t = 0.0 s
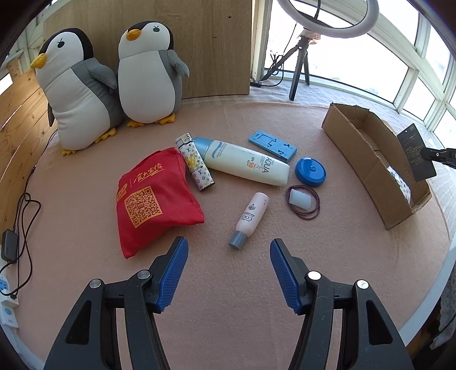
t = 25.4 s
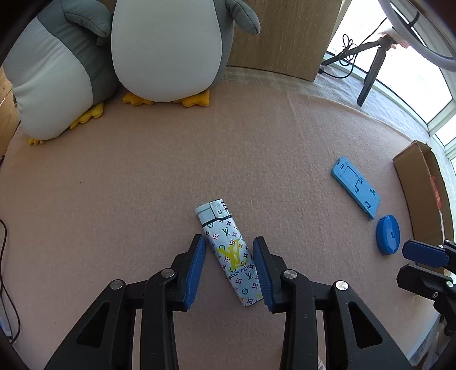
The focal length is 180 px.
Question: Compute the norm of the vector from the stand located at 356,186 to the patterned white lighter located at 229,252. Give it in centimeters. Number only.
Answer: 15.5

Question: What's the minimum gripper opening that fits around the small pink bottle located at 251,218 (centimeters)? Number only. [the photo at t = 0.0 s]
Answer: 2.1

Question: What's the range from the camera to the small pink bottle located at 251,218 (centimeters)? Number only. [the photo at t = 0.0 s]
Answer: 18.8

